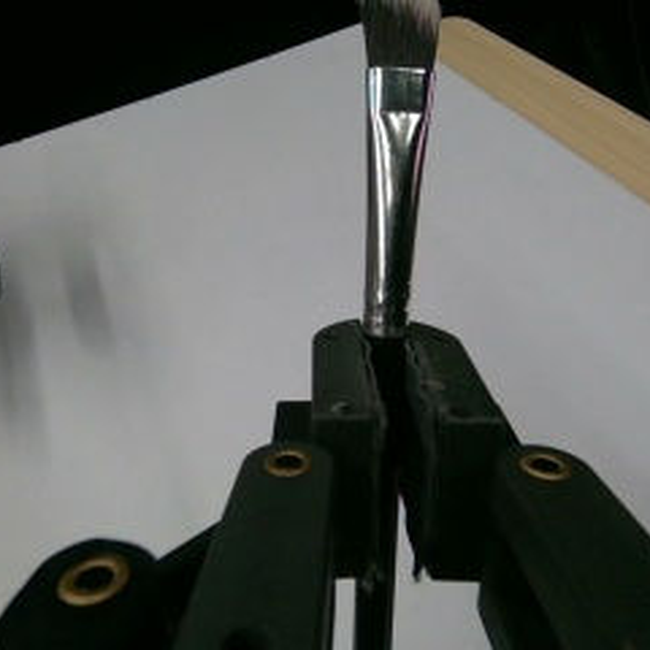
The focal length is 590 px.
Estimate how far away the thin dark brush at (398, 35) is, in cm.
9.1
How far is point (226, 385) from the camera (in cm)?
33.3
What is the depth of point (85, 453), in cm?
31.8
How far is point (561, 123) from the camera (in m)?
0.486
